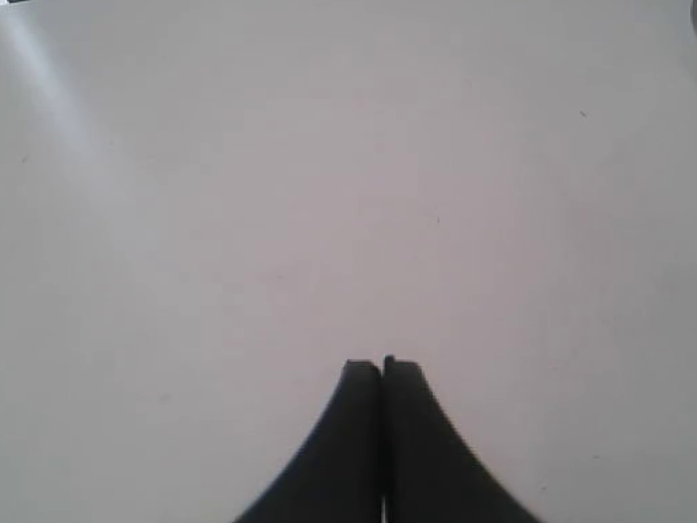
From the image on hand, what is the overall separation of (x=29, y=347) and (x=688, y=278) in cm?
30.9

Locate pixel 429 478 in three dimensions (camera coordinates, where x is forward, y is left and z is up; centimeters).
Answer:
(8.0, -1.0, -2.6)

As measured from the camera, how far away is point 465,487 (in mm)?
78

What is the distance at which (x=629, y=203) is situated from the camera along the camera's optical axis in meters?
0.334

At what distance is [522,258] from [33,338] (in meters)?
0.241

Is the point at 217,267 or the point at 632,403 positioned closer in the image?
the point at 632,403

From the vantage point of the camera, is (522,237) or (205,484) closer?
(205,484)

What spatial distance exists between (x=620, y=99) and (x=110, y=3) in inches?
18.88

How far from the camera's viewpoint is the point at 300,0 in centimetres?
57.4

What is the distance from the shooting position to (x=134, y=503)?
0.263 metres

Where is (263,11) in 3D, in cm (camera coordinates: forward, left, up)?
(57.1, 7.3, 21.5)

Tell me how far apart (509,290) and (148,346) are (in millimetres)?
170

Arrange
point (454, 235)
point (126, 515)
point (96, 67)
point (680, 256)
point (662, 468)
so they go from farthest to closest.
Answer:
point (96, 67)
point (454, 235)
point (680, 256)
point (126, 515)
point (662, 468)

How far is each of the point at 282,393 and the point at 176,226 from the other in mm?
139

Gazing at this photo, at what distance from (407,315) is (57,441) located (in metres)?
0.157

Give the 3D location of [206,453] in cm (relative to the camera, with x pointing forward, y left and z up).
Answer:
(27.3, 5.6, -7.6)

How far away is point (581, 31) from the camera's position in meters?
0.464

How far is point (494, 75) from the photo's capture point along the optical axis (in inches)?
17.45

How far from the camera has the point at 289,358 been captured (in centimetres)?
30.0

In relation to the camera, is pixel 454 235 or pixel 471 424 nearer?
pixel 471 424

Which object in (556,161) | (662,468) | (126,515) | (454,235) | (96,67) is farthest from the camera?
(96,67)

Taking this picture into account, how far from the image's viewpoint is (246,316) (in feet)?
1.058

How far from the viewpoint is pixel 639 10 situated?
47.3cm
